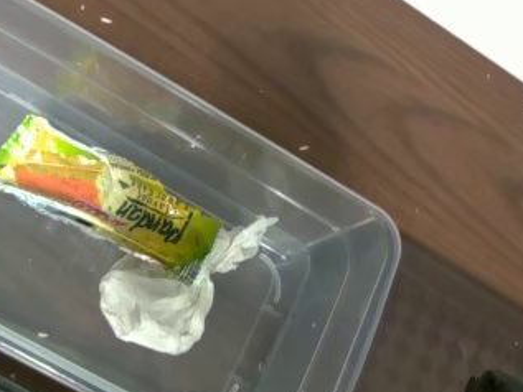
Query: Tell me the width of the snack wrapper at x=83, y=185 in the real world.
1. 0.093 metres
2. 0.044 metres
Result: 2. 0.044 metres
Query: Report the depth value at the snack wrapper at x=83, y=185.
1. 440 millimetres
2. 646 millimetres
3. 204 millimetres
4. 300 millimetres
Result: 4. 300 millimetres
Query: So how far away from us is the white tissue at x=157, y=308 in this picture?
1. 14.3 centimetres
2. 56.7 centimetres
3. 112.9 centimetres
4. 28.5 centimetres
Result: 4. 28.5 centimetres
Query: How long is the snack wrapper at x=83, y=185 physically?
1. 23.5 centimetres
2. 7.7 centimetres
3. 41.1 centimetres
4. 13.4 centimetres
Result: 4. 13.4 centimetres
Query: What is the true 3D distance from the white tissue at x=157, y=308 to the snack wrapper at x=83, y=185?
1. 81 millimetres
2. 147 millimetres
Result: 1. 81 millimetres
